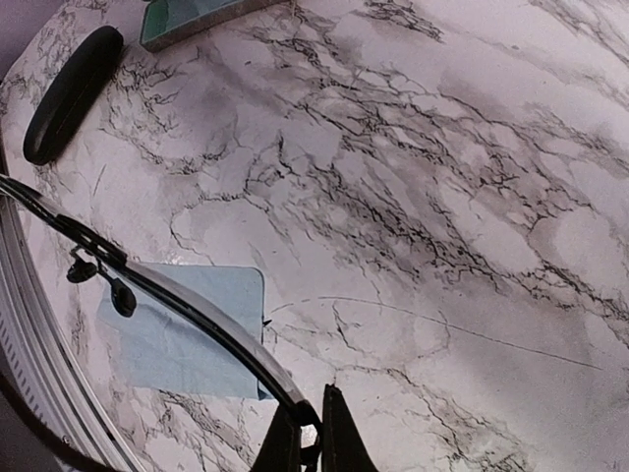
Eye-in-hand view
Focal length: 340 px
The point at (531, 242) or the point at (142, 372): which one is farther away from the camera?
The point at (142, 372)
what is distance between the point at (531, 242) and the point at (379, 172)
Roughly 10.1 cm
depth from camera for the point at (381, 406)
Roughly 17.3 cm
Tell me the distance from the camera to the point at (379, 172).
Roughly 19.7 cm
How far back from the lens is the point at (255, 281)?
Roughly 20.4 cm
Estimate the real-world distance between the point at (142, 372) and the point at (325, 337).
Roughly 13.9 cm
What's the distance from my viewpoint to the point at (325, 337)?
Roughly 18.8 cm
